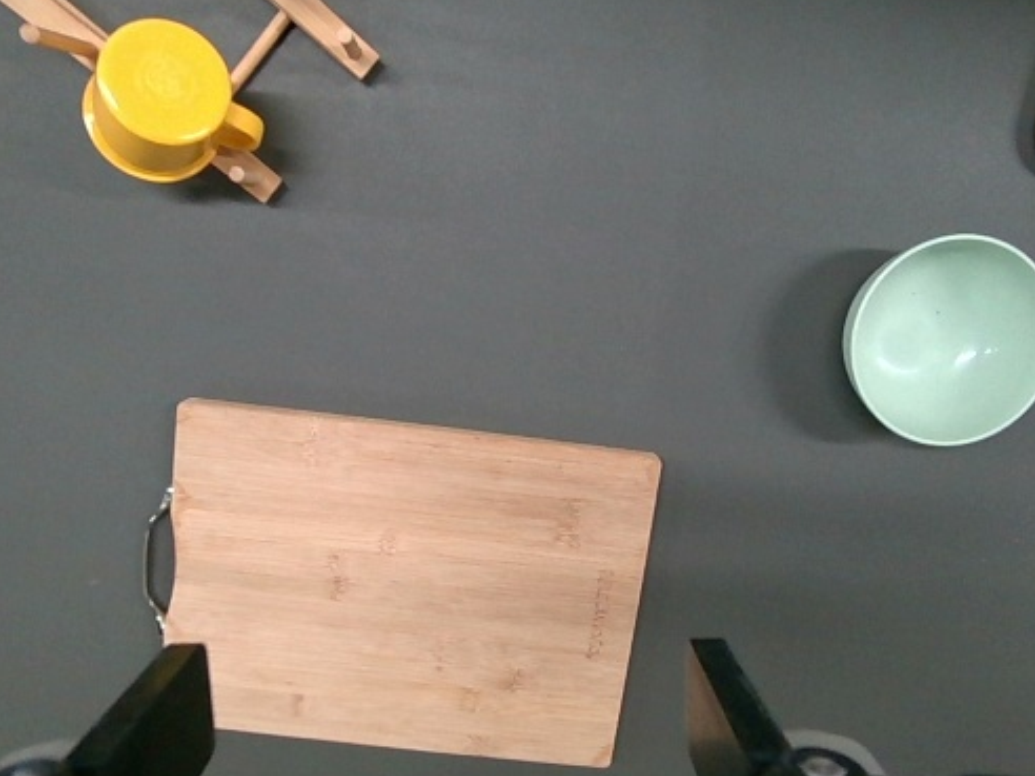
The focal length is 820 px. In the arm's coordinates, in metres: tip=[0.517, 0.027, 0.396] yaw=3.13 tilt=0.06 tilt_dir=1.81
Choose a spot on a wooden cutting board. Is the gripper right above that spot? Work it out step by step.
Wooden cutting board: at (396, 585)
Where the gripper would land: (480, 392)
Offset right in the picture ≈ -0.061 m
Offset up in the picture ≈ -0.135 m
Picture right, in the arm's axes = (cos(yaw), sin(yaw)) = (cos(3.13), sin(3.13)) = (-1.000, 0.012)
Picture up, in the arm's axes = (-sin(yaw), cos(yaw)) = (-0.012, -1.000)
Move = offset right * picture right + offset up * picture up = -0.061 * (-1.000, 0.012) + (-0.135) * (-0.012, -1.000) = (0.063, 0.134) m
Goal = tip + move = (0.517, 0.027) + (0.063, 0.134) = (0.580, 0.161) m
Length of the move = sqrt(0.063^2 + 0.134^2) = 0.148 m
Lined up (within 0.02 m)? 0.148 >= 0.02, so no
